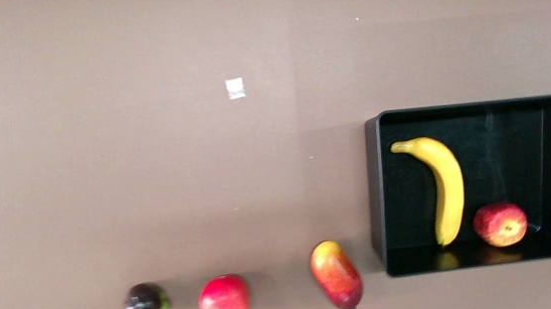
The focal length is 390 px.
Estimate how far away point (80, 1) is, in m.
0.561
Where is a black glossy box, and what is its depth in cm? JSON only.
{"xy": [523, 152], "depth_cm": 63.9}
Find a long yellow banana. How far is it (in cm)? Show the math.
Position in the image: (429, 150)
Edge pixels: (415, 138), (460, 226)
Span in pixels = √((460 − 415)² + (226 − 138)²) = 99 px
True span ≈ 16.3 cm
Distance = focal length × true span ÷ span in pixels = 390 × 16.3 ÷ 99 = 64.2 cm
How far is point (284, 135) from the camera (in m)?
0.615
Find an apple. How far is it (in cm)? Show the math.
Position in the image: (499, 222)
Edge pixels: (500, 202), (500, 246)
Span in pixels = 246 − 202 = 44 px
True span ≈ 7.2 cm
Distance = focal length × true span ÷ span in pixels = 390 × 7.2 ÷ 44 = 63.8 cm
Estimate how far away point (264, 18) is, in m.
0.578
